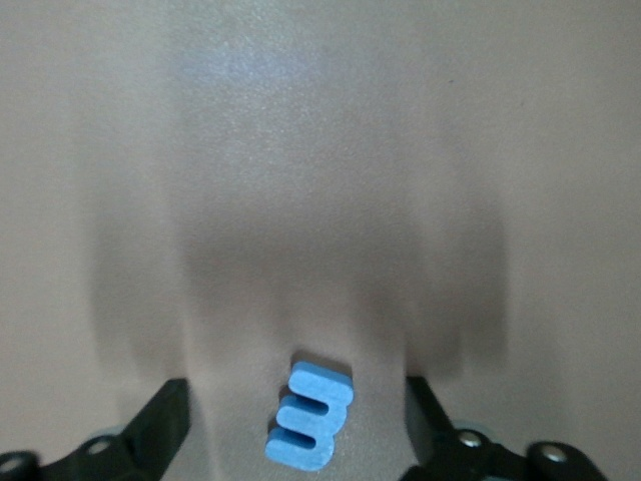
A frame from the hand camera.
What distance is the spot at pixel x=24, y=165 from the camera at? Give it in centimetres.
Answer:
About 13.8 cm
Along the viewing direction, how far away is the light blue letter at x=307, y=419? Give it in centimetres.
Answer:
About 13.8 cm
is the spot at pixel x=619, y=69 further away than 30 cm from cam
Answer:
No
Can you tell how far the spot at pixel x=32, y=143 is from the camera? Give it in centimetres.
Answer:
About 13.7 cm
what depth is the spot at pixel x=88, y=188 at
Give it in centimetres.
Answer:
About 13.8 cm
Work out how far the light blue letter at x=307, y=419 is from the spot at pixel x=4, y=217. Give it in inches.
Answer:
About 5.2 in
